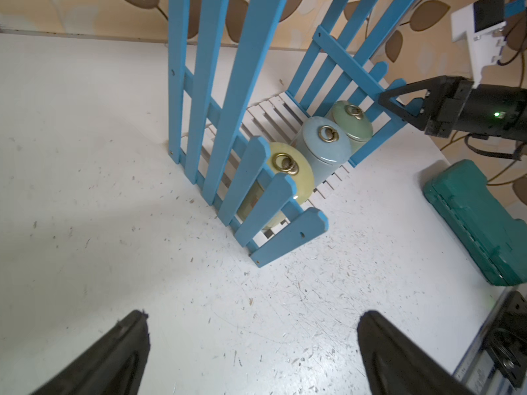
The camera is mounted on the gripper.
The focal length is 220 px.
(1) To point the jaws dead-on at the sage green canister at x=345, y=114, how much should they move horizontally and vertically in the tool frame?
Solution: right: 141 mm, up: 39 mm
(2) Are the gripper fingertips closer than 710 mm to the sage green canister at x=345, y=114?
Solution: yes
